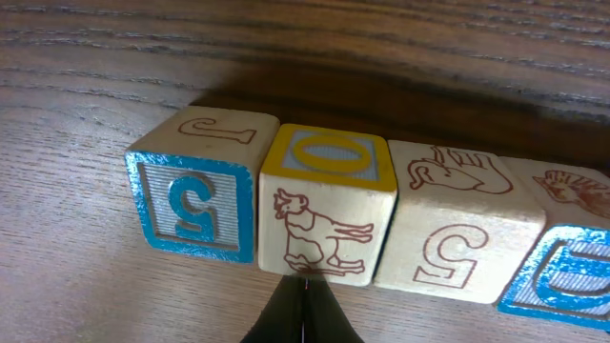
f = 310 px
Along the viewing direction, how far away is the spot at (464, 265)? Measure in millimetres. 69 millimetres
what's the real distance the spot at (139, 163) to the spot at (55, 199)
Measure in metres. 0.082 metres
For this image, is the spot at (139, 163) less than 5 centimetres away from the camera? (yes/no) No
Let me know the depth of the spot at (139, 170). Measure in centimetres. 6.9 centimetres
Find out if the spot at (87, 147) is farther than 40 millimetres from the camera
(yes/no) Yes
